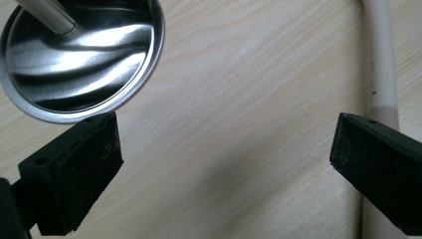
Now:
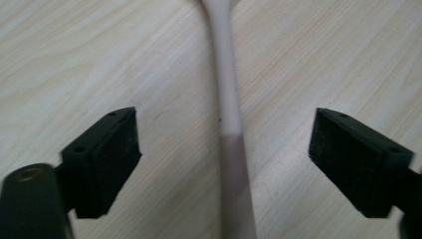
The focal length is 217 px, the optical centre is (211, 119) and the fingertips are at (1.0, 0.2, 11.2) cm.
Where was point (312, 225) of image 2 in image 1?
out of view
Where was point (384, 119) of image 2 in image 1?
out of view
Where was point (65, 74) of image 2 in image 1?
[224, 41]
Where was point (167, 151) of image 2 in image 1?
[308, 118]
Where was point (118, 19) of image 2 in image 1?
[272, 0]
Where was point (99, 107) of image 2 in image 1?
[250, 71]
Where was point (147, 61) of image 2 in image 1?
[295, 37]
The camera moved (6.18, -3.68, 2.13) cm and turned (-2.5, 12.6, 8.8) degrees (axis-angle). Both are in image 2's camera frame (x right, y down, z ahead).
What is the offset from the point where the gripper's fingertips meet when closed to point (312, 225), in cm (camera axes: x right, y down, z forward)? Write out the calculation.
Match in image 1: out of view, so can't triangulate
Estimated depth ≈ 14.3 cm
Right of the camera = (x - centre x) · depth / focal length = (312 - 211) · 14.3 / 217 = 6.7 cm
Down from the camera = (y - centre y) · depth / focal length = (225 - 119) · 14.3 / 217 = 7.0 cm
Offset = (right, down, depth) - fingertips = (6.7, 7.0, 14.3) - (1.0, 0.2, 11.2) = (5.7, 6.8, 3.1) cm
Is that point where the fingertips would close? no
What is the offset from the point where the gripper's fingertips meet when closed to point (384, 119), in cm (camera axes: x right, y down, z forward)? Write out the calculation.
Match in image 1: out of view, so can't triangulate
Estimated depth ≈ 16.1 cm
Right of the camera ≈ 13.0 cm
Down from the camera ≈ -0.1 cm
Offset = (right, down, depth) - fingertips = (13.0, -0.1, 16.1) - (1.0, 0.2, 11.2) = (12.0, -0.3, 4.9) cm
Is that point where the fingertips would close? no
